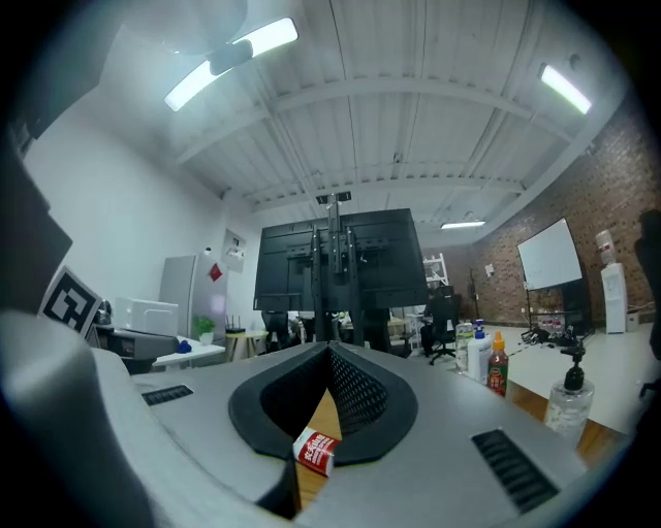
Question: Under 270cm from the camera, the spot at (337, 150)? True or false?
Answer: True

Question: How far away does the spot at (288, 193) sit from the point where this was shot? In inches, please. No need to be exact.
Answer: ~110in

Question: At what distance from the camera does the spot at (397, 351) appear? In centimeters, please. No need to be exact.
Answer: ~158cm

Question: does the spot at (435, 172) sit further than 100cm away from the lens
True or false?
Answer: True

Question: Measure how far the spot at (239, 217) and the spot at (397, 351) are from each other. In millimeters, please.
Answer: ~3206mm

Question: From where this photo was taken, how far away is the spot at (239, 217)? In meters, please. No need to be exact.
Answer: ~2.57m

